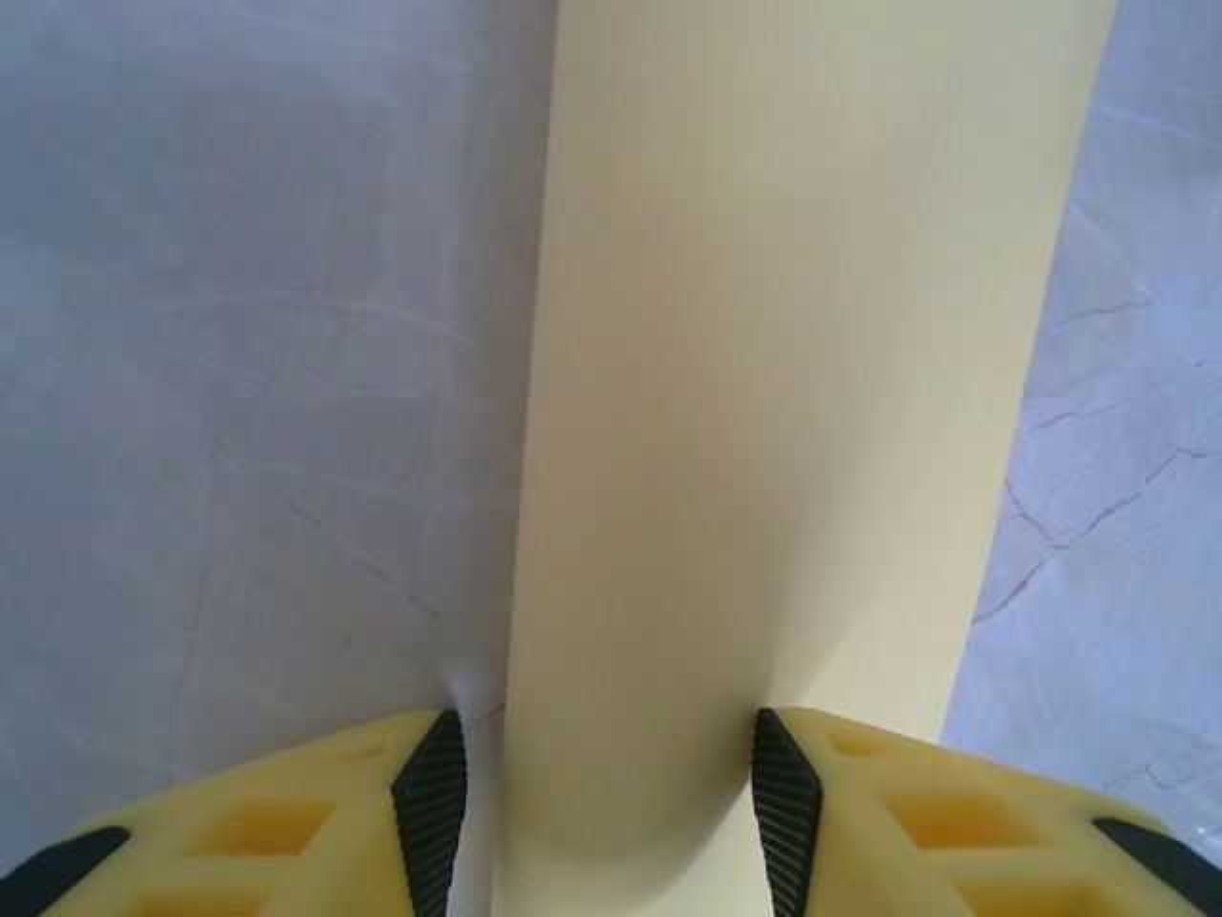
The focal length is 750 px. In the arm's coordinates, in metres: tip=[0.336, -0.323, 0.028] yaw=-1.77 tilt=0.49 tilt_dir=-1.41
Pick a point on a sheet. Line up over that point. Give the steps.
Sheet: at (802, 383)
Where the gripper would land: (590, 724)
Error right in the picture ≈ 0.029 m
Error up in the picture ≈ 0.042 m
Picture right, in the arm's axes = (cos(yaw), sin(yaw)) = (cos(-1.77), sin(-1.77)) = (-0.198, -0.980)
Picture up, in the arm's axes = (-sin(yaw), cos(yaw)) = (0.980, -0.198)
Move = error right × picture right + error up × picture up = 0.029 × (-0.198, -0.980) + 0.042 × (0.980, -0.198) = (0.035, -0.037) m
Target = tip + move = (0.336, -0.323) + (0.035, -0.037) = (0.371, -0.360) m
Distance to move = √(0.035² + (-0.037)²) = 0.051 m
Lined up already (within 0.02 m)? 0.051 ≥ 0.02, so no
